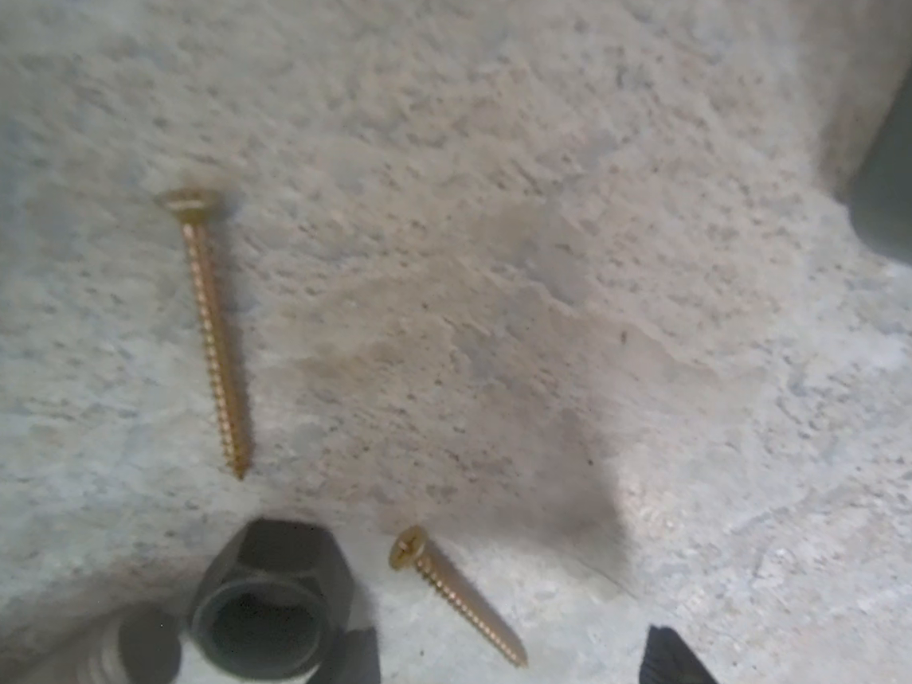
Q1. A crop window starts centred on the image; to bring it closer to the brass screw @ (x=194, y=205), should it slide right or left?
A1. left

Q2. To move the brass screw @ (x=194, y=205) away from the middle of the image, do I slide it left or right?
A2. left

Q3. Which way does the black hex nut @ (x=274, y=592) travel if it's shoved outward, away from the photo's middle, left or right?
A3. left

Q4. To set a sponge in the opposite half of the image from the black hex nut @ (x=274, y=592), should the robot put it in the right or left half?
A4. right

